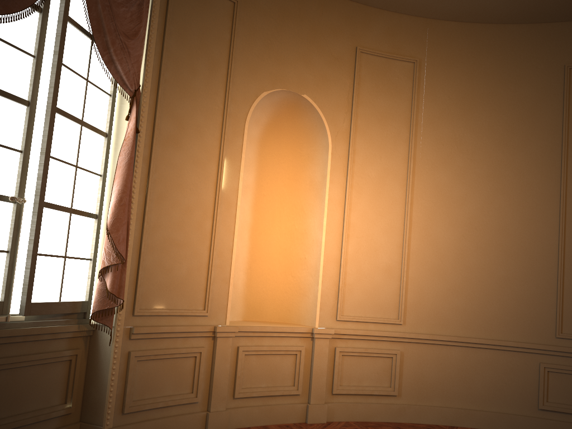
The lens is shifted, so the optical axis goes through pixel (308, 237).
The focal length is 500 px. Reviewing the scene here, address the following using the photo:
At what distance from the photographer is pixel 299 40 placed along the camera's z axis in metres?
4.86

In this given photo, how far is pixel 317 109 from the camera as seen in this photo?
4923 mm

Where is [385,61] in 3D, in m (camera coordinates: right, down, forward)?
(0.81, -1.86, 5.24)

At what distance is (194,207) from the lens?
4.11 m

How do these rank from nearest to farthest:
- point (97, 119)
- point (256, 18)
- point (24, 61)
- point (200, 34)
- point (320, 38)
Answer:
1. point (24, 61)
2. point (97, 119)
3. point (200, 34)
4. point (256, 18)
5. point (320, 38)

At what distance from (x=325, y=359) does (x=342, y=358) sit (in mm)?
206

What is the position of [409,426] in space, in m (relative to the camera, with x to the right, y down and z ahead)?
(0.98, 1.85, 4.83)

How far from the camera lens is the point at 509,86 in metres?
5.28

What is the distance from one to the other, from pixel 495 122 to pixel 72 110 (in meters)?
4.07

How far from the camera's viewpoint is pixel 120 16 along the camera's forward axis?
3.56 metres

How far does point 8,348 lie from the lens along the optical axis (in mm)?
3079

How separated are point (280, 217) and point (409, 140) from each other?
1586 mm

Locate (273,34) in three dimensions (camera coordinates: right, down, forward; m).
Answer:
(-0.33, -1.93, 4.70)

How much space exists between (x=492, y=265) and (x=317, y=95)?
2.50m

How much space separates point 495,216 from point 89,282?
3913 millimetres

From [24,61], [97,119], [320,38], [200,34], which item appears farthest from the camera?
[320,38]

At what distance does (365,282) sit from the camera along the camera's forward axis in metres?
5.01

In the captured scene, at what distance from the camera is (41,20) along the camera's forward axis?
10.4 ft

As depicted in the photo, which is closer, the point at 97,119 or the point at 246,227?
the point at 97,119

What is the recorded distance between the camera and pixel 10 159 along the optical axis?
305cm

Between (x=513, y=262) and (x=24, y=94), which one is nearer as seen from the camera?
(x=24, y=94)

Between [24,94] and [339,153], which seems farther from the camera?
[339,153]

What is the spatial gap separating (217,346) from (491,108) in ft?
12.2
